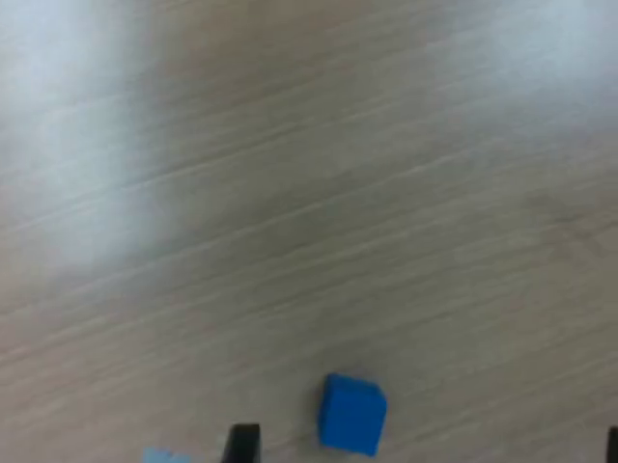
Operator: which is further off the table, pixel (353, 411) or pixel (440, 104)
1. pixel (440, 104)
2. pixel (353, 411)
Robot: 2. pixel (353, 411)
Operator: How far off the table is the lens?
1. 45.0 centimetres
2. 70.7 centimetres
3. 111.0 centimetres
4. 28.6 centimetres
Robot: 4. 28.6 centimetres
